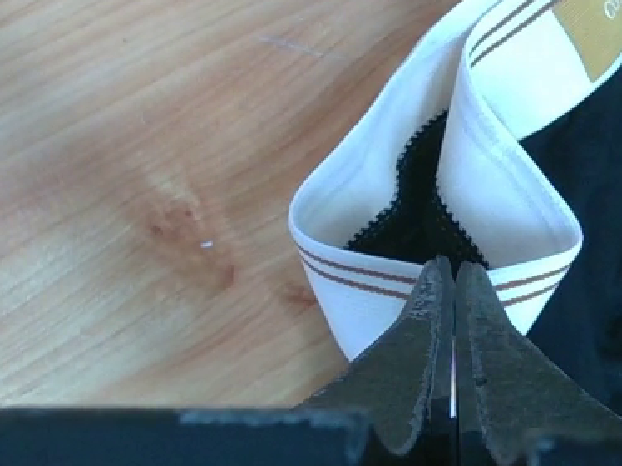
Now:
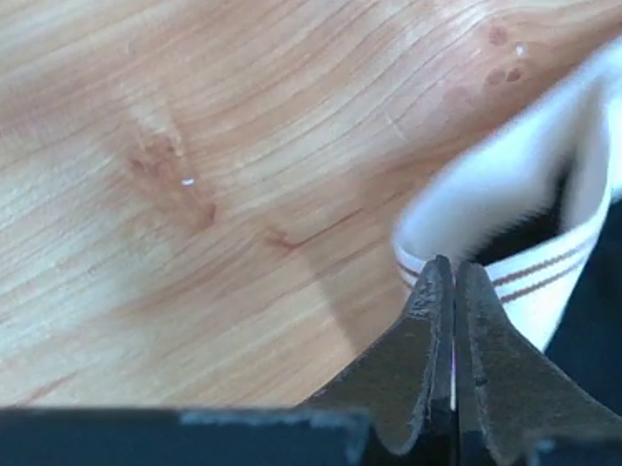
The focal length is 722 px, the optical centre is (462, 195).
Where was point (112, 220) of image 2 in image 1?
[134, 286]
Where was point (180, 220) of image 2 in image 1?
[200, 282]
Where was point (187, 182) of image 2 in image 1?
[205, 244]
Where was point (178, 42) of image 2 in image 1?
[192, 109]
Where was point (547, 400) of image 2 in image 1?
on the gripper
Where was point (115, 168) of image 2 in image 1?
[135, 236]
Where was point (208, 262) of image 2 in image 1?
[229, 320]
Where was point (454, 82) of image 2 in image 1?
hidden
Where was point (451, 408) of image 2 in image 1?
on the gripper
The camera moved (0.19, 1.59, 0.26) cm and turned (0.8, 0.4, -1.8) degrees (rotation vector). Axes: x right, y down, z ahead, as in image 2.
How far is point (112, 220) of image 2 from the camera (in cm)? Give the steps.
Match in image 1: (134, 286)
Lens distortion: small
With the camera's turn undone = (134, 286) rotated by (-0.8, -0.4, 1.8) degrees = (124, 286)
Parallax in y = 286 − 220 = 66 px
Pixels from centre = 286 − 195 = 91 px
Depth = (focal length × move down − pixels from centre × move ahead) ÷ parallax = (722 × 1.59 − 91 × 0.26) ÷ 66 = (1147.98 − 23.66) ÷ 66 = 1124.32 ÷ 66 = 17.0 cm
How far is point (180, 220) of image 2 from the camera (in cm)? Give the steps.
Match in image 1: (200, 282)
Lens distortion: small
With the camera's turn undone = (200, 282) rotated by (-0.8, -0.4, 1.8) degrees = (191, 284)
Parallax in y = 284 − 220 = 64 px
Pixels from centre = 284 − 195 = 89 px
Depth = (focal length × move down − pixels from centre × move ahead) ÷ parallax = (722 × 1.59 − 89 × 0.26) ÷ 64 = (1147.98 − 23.14) ÷ 64 = 1124.84 ÷ 64 = 17.6 cm
